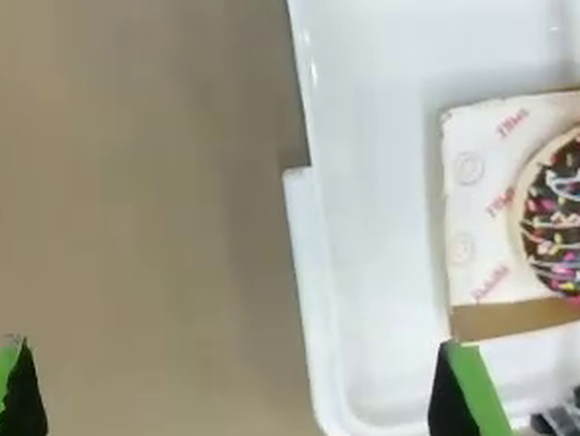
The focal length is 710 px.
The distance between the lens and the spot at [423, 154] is 37.1 centimeters.
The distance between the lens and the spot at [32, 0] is 33.5 centimeters.
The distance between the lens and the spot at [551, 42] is 35.6 centimeters.
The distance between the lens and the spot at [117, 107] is 35.8 centimeters.
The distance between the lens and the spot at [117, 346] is 40.2 centimeters.
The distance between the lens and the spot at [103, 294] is 39.1 centimeters.
